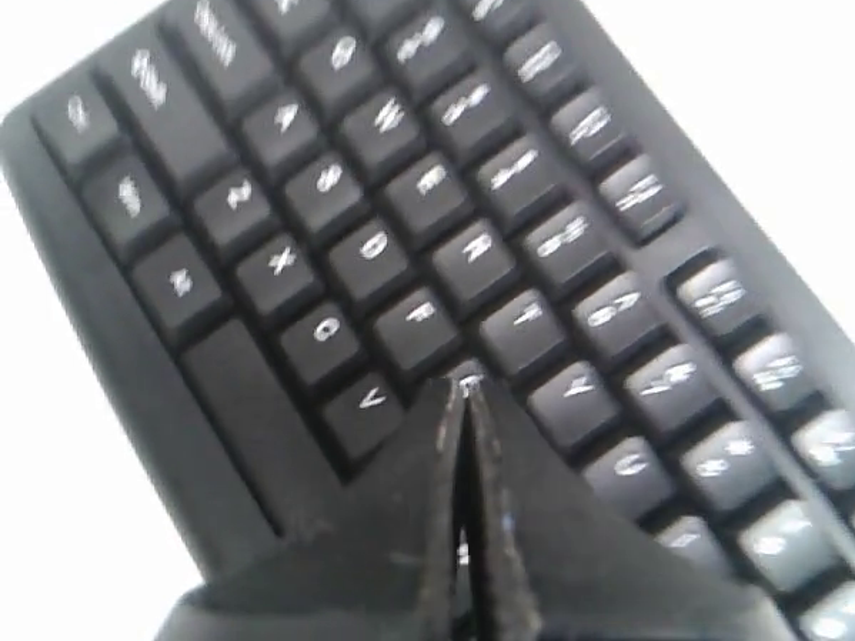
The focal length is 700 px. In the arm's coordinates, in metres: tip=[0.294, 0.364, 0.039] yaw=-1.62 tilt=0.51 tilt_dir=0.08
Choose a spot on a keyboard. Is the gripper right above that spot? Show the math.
Keyboard: at (357, 170)
Spot straight below the gripper: (469, 450)
Offset right in the picture: about -0.027 m
Offset up in the picture: about 0.063 m
Picture right, in the arm's axes = (cos(yaw), sin(yaw)) = (cos(-1.62), sin(-1.62)) = (-0.049, -0.999)
Picture up, in the arm's axes = (-sin(yaw), cos(yaw)) = (0.999, -0.049)
Move = offset right * picture right + offset up * picture up = -0.027 * (-0.049, -0.999) + 0.063 * (0.999, -0.049) = (0.064, 0.024) m
Target = tip + move = (0.294, 0.364) + (0.064, 0.024) = (0.358, 0.388) m
Length of the move = sqrt(0.064^2 + 0.024^2) = 0.068 m
Lined up (within 0.02 m)? 0.068 >= 0.02, so no
